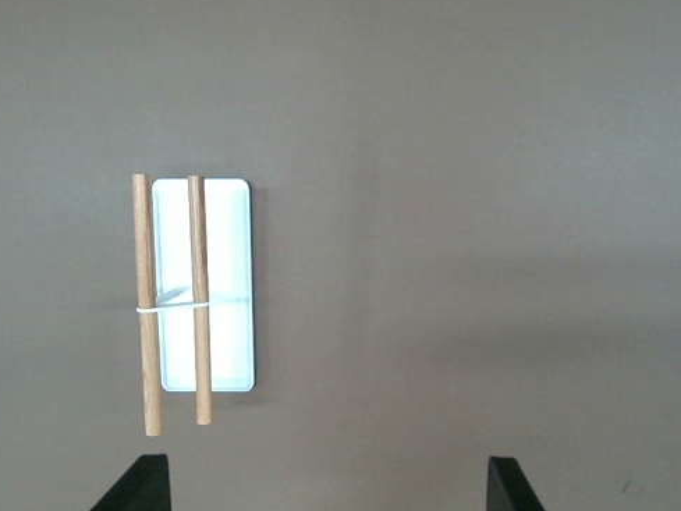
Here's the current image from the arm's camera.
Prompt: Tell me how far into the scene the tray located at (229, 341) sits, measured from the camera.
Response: About 62.5 cm.

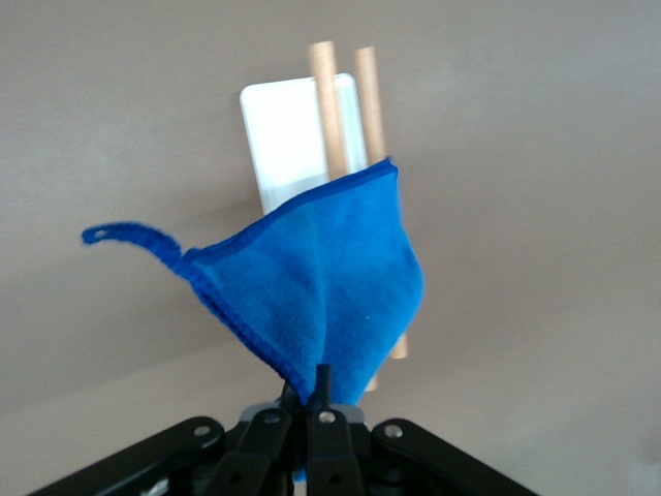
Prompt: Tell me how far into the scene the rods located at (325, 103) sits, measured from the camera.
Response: About 24.7 cm.

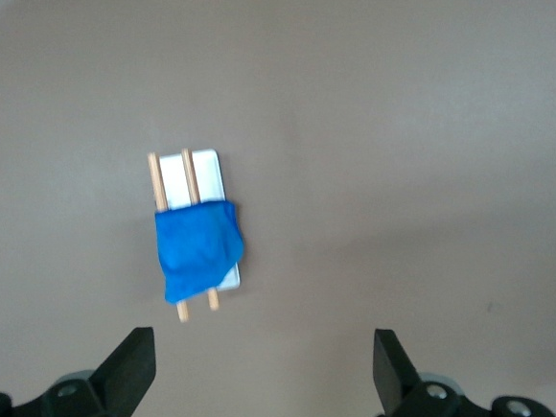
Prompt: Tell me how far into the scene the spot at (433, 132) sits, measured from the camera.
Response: About 65.2 cm.

